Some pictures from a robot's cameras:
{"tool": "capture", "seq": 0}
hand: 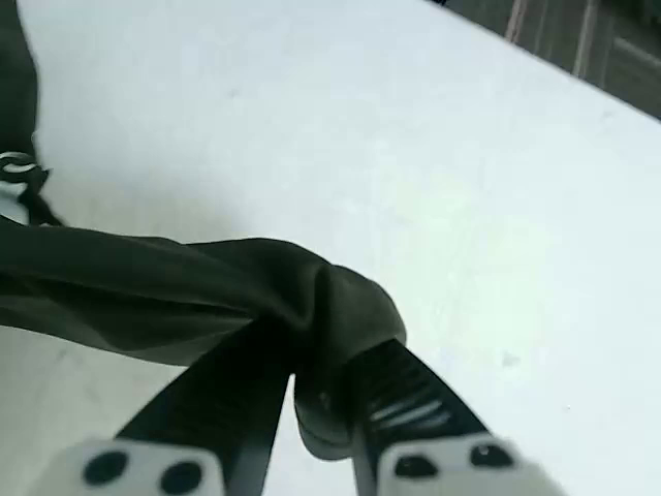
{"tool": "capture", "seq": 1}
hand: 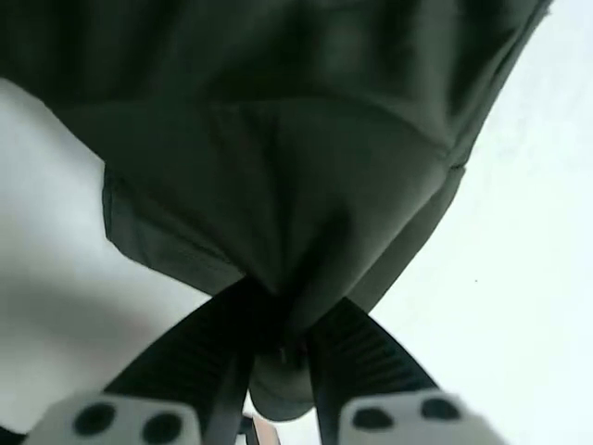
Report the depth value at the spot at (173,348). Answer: Approximately 9.5 cm
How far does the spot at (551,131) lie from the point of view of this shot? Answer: Approximately 15.6 cm
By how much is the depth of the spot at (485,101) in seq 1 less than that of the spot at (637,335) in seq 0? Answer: 17.6 cm
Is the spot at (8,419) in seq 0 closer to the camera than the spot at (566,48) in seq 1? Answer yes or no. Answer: No
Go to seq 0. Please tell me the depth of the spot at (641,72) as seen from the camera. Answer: Approximately 142.8 cm
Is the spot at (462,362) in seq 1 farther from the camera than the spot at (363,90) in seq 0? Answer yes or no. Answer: No
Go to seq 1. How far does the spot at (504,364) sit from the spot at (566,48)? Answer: Approximately 13.3 cm
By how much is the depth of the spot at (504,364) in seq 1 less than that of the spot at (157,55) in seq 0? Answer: 10.1 cm
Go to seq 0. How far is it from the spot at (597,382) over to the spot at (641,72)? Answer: Approximately 149.1 cm
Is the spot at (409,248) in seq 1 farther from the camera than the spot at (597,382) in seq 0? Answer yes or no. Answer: No
